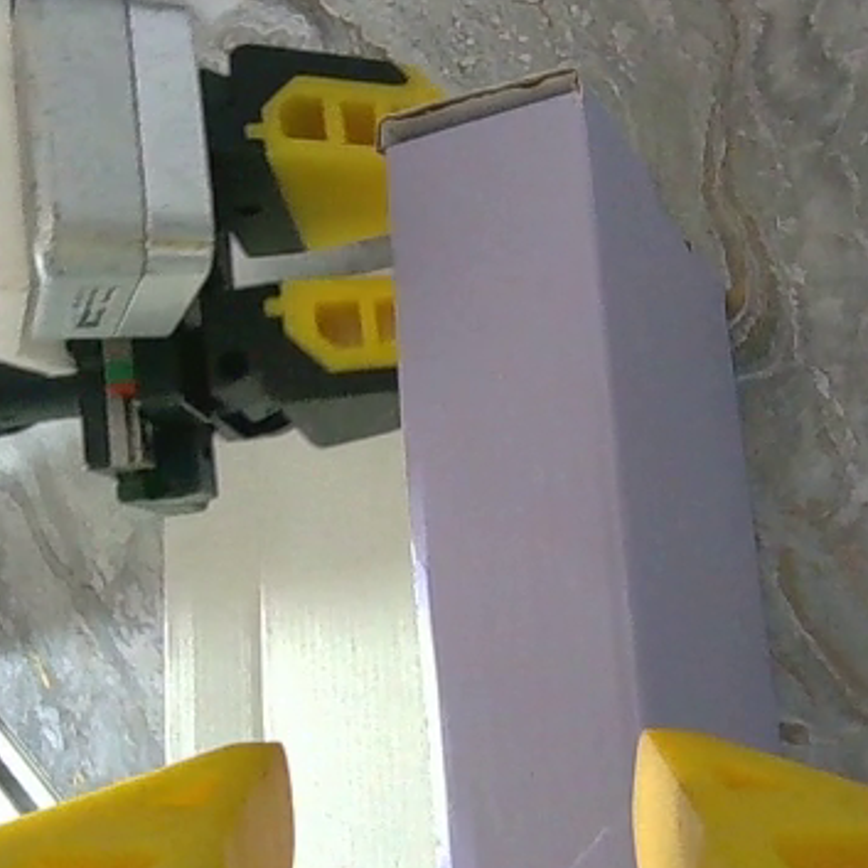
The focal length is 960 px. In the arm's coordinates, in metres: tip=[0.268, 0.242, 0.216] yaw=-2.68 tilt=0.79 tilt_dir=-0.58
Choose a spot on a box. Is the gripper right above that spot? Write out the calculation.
Box: pixel (583, 547)
Where the gripper would land: (756, 691)
Gap right in the image ~ -0.007 m
Gap up in the image ~ 0.027 m
Image right, in the arm's axes = (cos(yaw), sin(yaw)) = (cos(-2.68), sin(-2.68)) = (-0.895, -0.445)
Image up, in the arm's axes = (-sin(yaw), cos(yaw)) = (0.445, -0.895)
Move = gap right * image right + gap up * image up = -0.007 * (-0.895, -0.445) + 0.027 * (0.445, -0.895) = (0.018, -0.021) m
New position = tip + move = (0.268, 0.242) + (0.018, -0.021) = (0.286, 0.221) m
Length of the move = sqrt(0.018**2 + (-0.021)**2) = 0.028 m
Lined up (within 0.02 m)? 0.028 >= 0.02, so no
